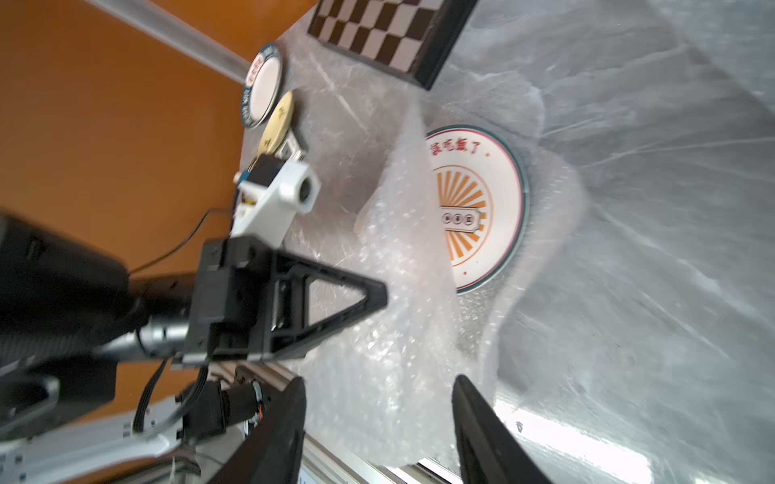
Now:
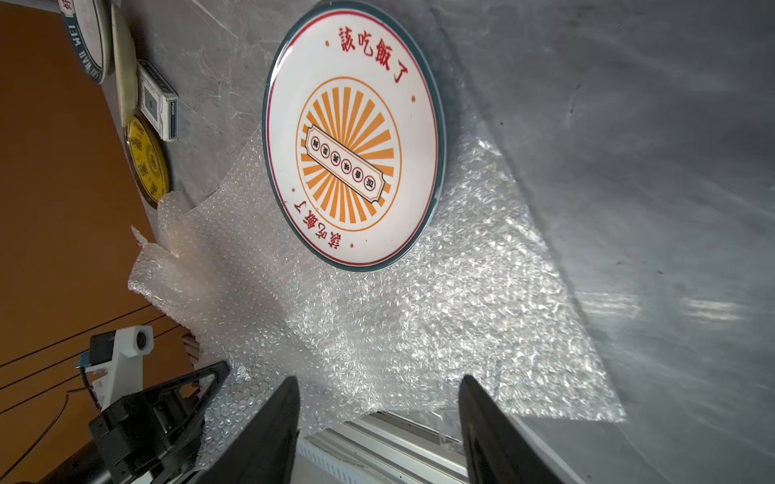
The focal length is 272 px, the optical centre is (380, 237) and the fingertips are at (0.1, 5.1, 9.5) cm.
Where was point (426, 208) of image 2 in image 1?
[503, 256]
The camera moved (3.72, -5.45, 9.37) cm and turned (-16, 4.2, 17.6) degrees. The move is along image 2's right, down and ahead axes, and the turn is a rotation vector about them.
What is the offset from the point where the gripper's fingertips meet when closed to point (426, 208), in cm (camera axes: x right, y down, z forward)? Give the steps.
In image 1: (503, 256)
Lens distortion: small, but non-square pixels can throw off triangulation
Depth by eye ≈ 19.2 cm
Right of the camera ≈ 3.3 cm
Down from the camera ≈ -1.9 cm
From the fingertips = (right, down, depth) - fingertips = (3.3, -1.9, 19.2) - (0.1, 5.1, 9.5) = (3.2, -7.0, 9.7) cm
If I closed now, would that point be between the fingertips? no
